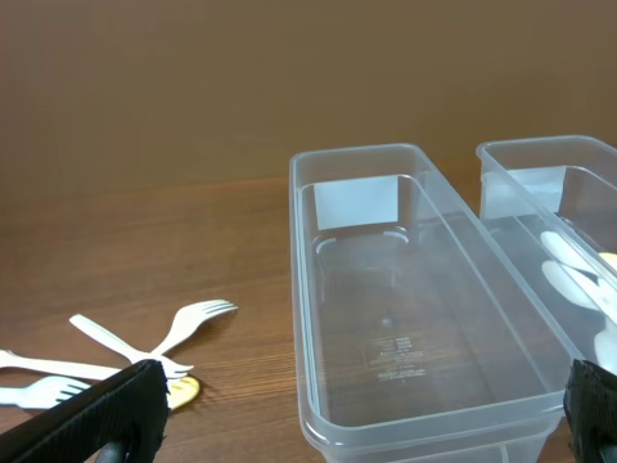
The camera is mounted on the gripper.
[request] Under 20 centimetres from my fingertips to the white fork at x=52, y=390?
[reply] no
